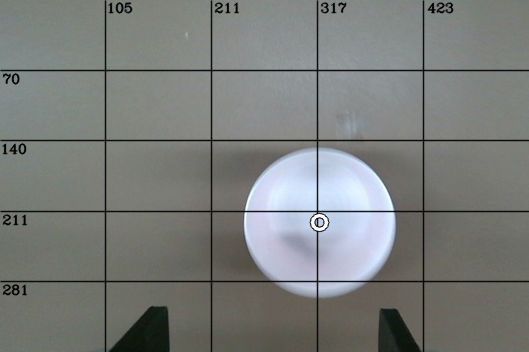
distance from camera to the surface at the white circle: 32.7 cm
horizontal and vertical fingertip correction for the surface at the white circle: 3.0 cm to the right; 0.9 cm up
